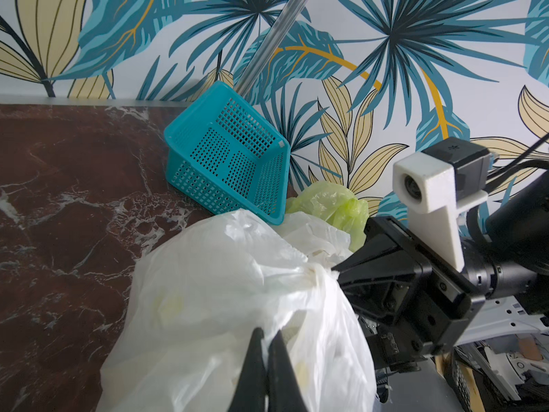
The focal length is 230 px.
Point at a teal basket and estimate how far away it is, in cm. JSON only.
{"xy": [229, 156], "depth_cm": 64.2}
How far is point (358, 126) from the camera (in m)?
0.695
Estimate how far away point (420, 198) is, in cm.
16.0
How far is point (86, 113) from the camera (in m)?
0.422
